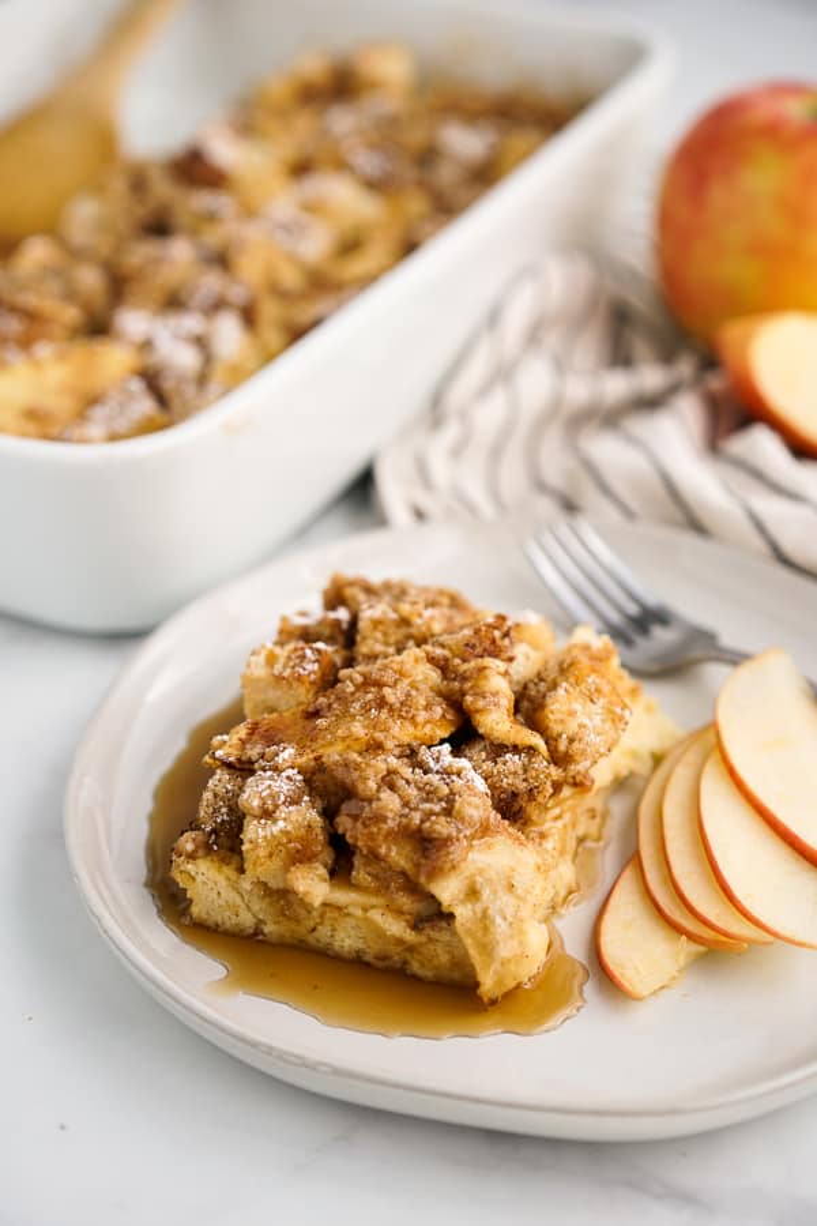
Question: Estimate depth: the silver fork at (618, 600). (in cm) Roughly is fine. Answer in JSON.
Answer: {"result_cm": 63}

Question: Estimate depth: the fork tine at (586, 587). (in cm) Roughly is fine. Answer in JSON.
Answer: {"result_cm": 63}

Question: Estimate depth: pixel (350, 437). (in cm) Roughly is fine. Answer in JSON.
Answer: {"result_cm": 69}

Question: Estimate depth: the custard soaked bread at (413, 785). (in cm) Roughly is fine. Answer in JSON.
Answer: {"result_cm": 52}

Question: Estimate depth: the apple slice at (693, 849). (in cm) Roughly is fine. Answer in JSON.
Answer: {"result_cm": 53}

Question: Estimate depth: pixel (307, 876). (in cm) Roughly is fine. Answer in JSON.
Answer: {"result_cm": 51}

